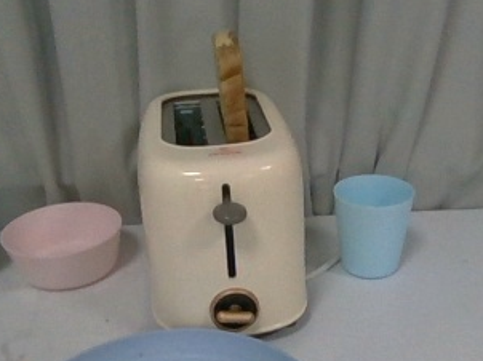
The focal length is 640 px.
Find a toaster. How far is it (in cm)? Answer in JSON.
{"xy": [221, 200], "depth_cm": 47.5}
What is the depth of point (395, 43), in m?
0.627
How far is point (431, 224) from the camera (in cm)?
73.4
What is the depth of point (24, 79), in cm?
62.1
